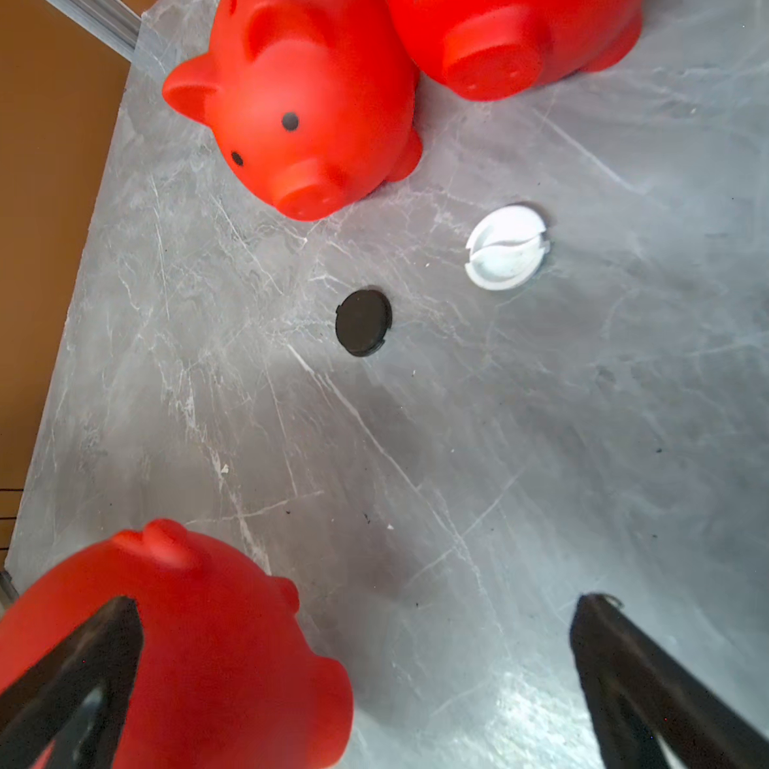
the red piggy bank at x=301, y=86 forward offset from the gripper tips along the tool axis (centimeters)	14.7
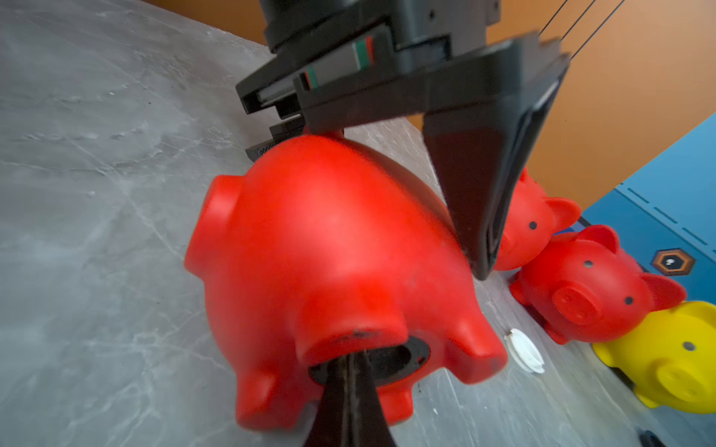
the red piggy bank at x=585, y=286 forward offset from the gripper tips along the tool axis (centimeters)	12.2
